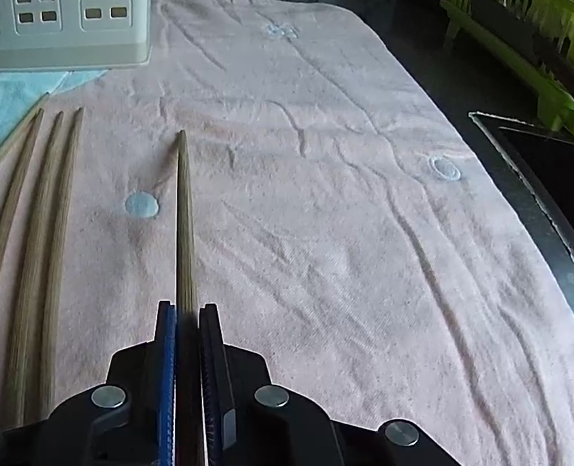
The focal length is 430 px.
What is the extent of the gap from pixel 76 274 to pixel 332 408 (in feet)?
0.44

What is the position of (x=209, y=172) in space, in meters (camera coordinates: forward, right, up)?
(0.258, -0.047, 0.038)

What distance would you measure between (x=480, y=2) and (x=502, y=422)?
64.7cm

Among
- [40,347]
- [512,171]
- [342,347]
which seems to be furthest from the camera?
[512,171]

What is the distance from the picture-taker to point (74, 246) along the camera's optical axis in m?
0.20

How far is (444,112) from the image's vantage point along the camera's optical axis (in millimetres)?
440

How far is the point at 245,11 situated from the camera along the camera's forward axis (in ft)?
1.67

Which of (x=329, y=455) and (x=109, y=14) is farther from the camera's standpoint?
(x=109, y=14)

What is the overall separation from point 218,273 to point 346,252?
0.07 m

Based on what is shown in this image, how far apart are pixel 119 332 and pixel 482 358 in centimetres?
18.3

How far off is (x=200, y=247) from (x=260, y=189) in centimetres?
6.0

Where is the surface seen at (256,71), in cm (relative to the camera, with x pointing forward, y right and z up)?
(37.3, -2.4, 14.9)

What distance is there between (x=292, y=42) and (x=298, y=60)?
0.180 ft

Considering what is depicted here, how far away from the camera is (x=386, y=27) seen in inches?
25.22

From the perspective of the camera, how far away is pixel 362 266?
23.2 centimetres

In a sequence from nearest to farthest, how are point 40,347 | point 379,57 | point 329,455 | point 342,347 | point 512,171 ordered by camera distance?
point 329,455
point 40,347
point 342,347
point 512,171
point 379,57

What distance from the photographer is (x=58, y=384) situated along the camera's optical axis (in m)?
0.15

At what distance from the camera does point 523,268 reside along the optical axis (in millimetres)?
262

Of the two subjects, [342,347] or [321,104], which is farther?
[321,104]

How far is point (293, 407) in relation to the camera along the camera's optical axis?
0.261ft

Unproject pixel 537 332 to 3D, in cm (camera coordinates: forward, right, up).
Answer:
(22.2, 15.6, -6.0)

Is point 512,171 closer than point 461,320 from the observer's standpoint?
No

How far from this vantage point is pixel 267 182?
0.26m
